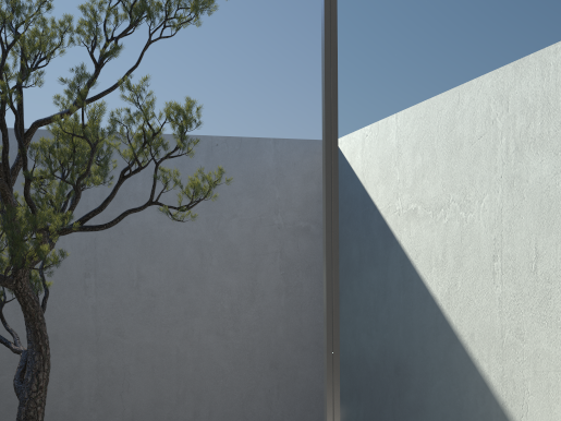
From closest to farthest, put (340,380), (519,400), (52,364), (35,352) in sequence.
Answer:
(340,380), (519,400), (35,352), (52,364)

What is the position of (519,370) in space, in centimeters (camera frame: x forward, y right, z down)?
(308, 75, 50)

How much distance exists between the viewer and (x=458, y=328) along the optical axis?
302 cm

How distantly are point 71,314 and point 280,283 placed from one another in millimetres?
1989

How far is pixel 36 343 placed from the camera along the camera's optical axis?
5.43m

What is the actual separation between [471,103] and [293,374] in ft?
20.4

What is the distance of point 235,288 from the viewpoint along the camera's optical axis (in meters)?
8.91

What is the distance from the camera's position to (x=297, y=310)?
910 cm

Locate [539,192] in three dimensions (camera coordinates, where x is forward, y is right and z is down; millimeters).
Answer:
(3165, 814, -50)

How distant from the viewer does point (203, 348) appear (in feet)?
28.7

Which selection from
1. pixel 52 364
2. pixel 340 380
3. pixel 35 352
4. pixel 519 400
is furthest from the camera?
pixel 52 364

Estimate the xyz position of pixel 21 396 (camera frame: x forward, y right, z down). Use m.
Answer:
(5.31, -1.47, 1.05)

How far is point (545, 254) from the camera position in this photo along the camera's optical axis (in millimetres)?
3150

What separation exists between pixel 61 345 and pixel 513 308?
5910 mm

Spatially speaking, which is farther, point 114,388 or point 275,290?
point 275,290

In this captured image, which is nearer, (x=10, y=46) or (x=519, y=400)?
(x=519, y=400)

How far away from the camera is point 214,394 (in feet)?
28.7

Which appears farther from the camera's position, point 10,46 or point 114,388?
point 114,388

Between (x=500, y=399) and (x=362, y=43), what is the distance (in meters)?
1.18

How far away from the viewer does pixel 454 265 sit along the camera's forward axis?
3.04m

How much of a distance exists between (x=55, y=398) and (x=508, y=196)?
6.01 m

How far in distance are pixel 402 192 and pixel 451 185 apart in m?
0.17

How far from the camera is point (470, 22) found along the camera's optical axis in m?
3.13
